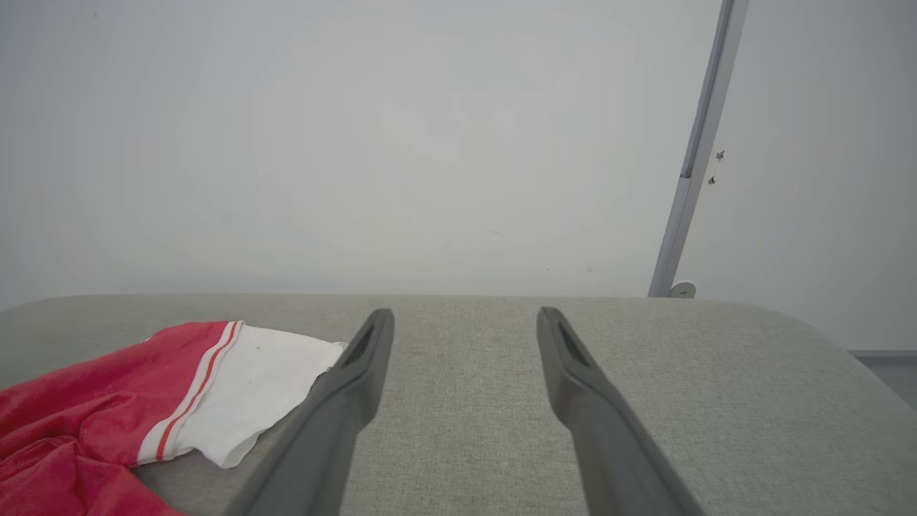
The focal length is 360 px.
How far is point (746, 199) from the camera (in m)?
0.566
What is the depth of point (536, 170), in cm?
50.4
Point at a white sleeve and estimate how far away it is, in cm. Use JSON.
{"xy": [275, 360], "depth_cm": 32.6}
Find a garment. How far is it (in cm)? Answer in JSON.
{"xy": [198, 388], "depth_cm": 29.3}
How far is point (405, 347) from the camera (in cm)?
34.0
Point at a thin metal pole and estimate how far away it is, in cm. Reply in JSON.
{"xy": [660, 274], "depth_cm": 60.5}
